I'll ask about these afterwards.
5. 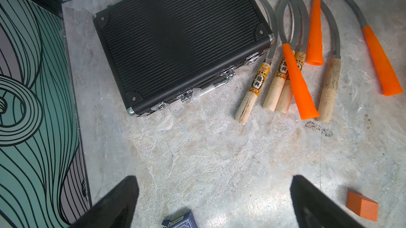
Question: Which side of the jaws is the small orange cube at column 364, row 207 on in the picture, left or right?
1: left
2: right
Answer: 2

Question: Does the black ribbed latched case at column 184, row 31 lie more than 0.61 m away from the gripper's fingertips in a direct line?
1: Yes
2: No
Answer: 2

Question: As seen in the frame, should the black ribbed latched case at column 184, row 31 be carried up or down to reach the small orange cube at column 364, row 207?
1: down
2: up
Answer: 1

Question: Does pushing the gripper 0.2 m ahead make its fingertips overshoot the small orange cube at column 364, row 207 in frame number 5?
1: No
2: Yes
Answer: 2

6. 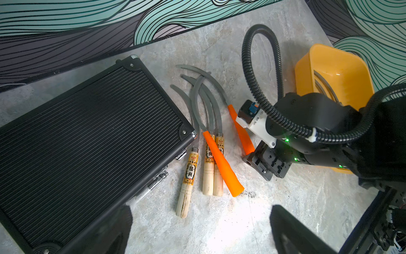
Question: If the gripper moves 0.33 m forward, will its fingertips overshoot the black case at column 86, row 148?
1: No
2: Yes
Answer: 2

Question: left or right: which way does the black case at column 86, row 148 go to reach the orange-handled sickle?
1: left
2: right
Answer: 2

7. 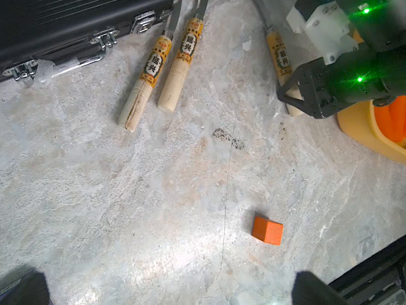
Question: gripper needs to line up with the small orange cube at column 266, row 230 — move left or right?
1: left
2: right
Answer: 2

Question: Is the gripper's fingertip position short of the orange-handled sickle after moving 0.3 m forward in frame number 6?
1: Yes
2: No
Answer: 2

